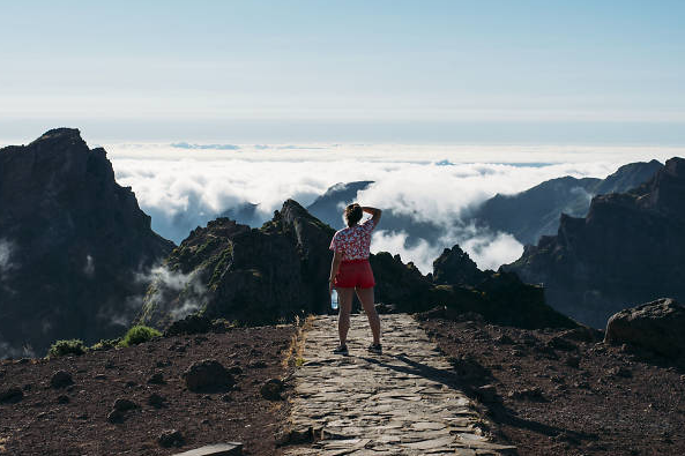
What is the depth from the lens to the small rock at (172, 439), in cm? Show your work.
Opposite edges: (157, 441), (183, 436)
True span across the line of sight ≈ 33.3 cm
Apparent span = √((183 − 157)² + (441 − 436)²) = 26 px
Focal length ≈ 670 px
Depth = focal length × true span / apparent span = 670 × 33.3 / 26 = 858.1 cm
